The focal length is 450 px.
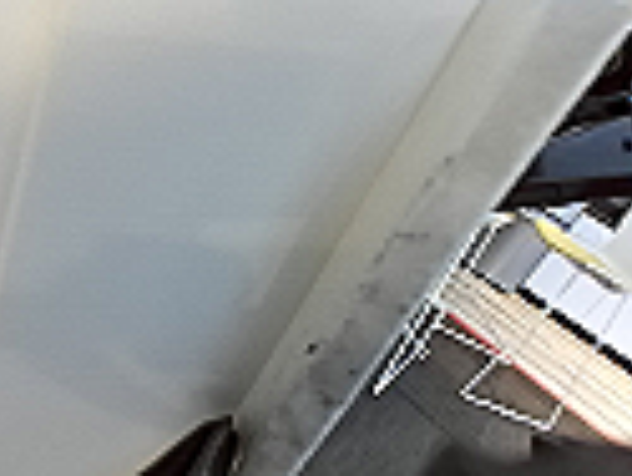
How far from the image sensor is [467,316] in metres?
2.92

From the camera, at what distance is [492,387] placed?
2325 millimetres

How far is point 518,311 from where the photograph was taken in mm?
3437

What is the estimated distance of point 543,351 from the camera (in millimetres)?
2993

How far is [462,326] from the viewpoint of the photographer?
2.77 m

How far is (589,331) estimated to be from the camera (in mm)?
3492

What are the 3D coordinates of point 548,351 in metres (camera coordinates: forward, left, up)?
(3.029, -1.532, -0.753)

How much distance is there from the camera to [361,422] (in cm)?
164.3

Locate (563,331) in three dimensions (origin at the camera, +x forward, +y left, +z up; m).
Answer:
(3.500, -1.881, -0.715)

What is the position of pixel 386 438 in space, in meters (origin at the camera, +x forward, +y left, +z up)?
(1.640, -0.257, -0.728)

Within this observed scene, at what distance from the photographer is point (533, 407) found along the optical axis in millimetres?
2335

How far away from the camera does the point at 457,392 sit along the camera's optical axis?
2126mm
